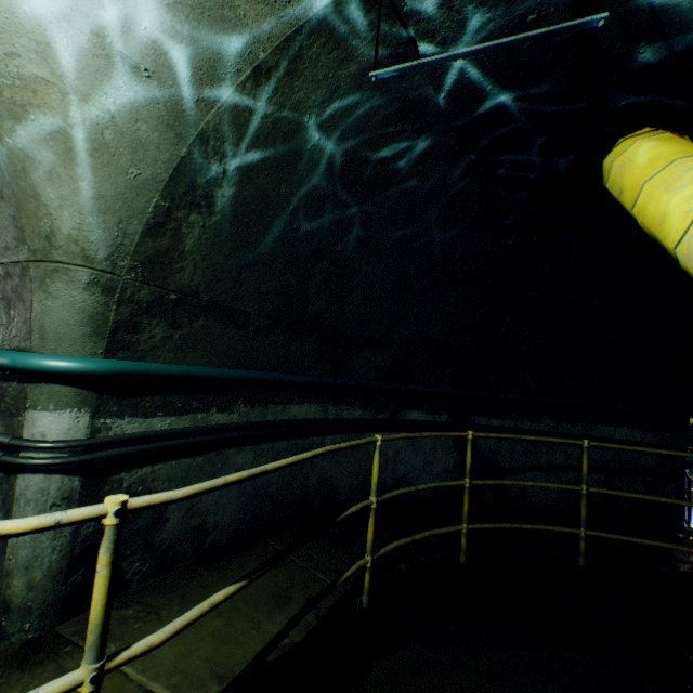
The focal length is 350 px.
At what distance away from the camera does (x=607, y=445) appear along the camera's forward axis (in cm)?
385

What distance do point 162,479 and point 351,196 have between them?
2.99 meters

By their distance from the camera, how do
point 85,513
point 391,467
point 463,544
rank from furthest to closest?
point 391,467
point 463,544
point 85,513

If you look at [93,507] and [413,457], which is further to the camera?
[413,457]

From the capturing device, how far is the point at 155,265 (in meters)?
2.47

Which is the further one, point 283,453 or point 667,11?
point 283,453

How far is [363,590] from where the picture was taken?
9.16 ft

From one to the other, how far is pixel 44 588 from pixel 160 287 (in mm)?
2017

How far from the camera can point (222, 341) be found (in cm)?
318

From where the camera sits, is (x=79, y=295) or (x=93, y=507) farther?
(x=79, y=295)

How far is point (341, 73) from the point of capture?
2.30m

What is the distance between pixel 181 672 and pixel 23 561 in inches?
45.3

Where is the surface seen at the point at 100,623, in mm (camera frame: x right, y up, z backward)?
(-780, -876, -1097)

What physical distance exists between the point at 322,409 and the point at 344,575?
2063mm

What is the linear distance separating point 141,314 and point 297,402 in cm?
203

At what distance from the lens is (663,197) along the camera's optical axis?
1.71 meters

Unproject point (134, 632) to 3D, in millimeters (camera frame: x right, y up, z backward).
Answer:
(-1329, -1798, -2176)

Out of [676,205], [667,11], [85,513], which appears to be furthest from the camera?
[667,11]

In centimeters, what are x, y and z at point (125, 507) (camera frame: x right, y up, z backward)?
(-73, -53, -114)

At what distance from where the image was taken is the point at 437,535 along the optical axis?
3973mm

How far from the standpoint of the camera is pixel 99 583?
110 cm

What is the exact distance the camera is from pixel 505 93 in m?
2.39

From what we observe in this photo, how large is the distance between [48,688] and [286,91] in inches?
118
